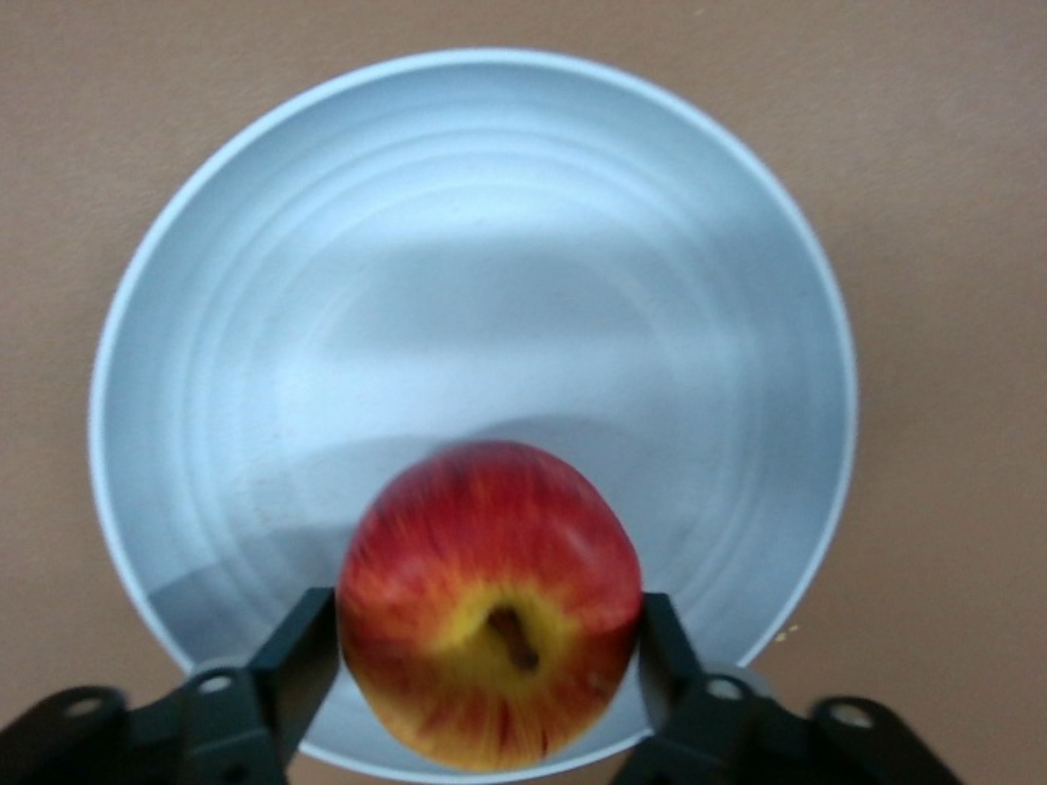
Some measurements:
Along the viewing direction, how far away is the apple? No need to be exact. Answer in a sentence.
Answer: In this image, the depth of the apple is roughly 128 millimeters.
how wide the apple is? No need to be exact. Answer in a sentence.
Answer: The apple measures 64 millimeters across.
